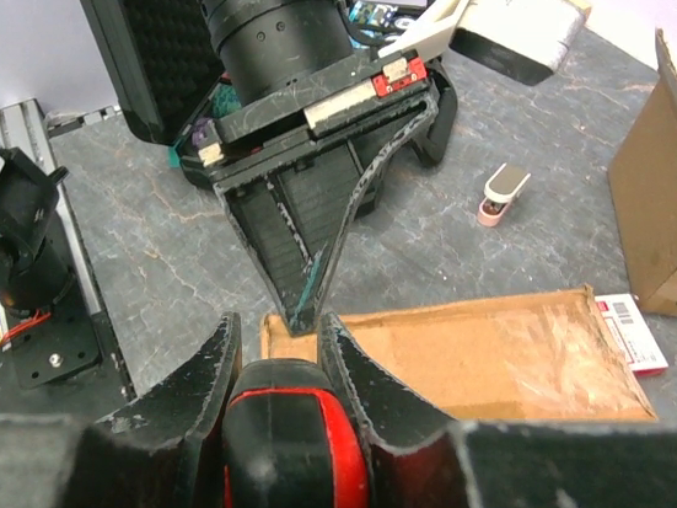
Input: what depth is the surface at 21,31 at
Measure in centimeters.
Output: 59.7 centimeters
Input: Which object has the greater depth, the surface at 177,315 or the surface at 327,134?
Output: the surface at 177,315
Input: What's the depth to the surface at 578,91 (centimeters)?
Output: 66.8 centimeters
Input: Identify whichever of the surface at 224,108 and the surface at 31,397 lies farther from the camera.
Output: the surface at 224,108
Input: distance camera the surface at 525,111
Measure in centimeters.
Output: 64.5 centimeters
